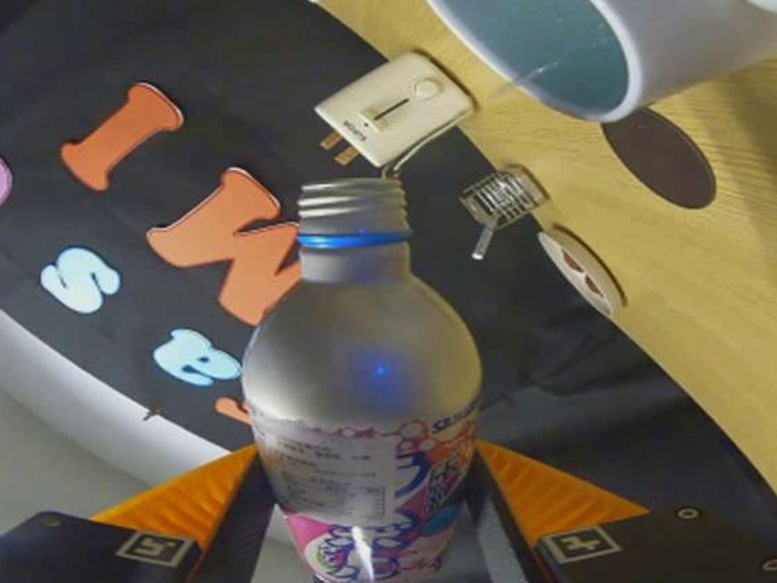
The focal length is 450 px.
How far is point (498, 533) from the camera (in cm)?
9.1
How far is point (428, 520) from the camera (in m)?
0.110
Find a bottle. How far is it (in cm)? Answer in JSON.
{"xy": [360, 426], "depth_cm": 9.4}
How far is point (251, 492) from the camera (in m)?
0.117
